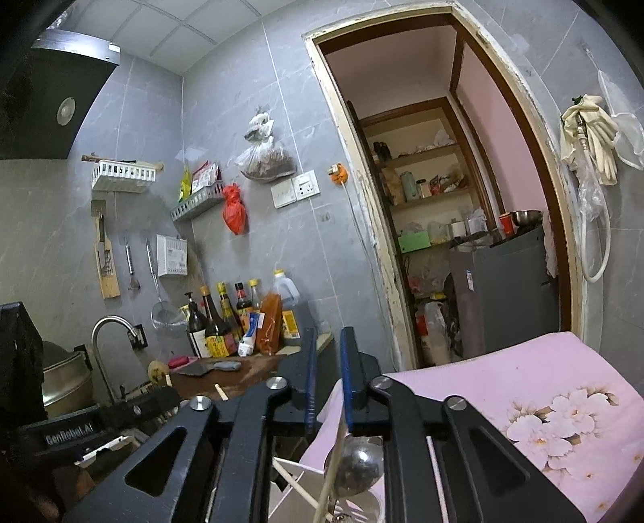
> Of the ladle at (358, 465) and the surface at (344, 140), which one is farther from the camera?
Probably the surface at (344, 140).
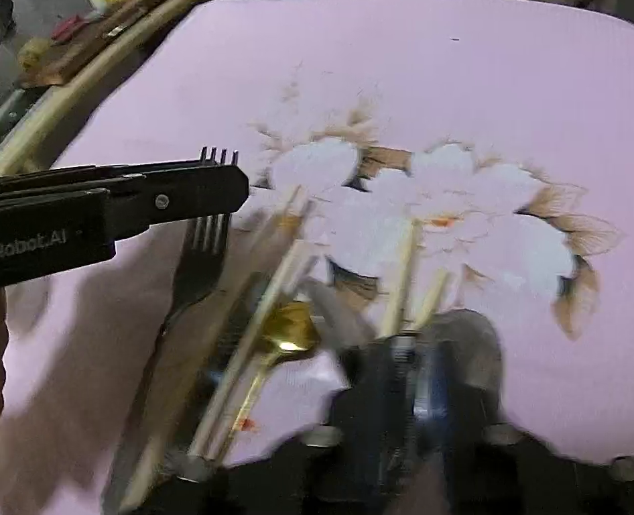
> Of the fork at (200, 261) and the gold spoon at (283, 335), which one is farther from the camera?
Probably the fork.
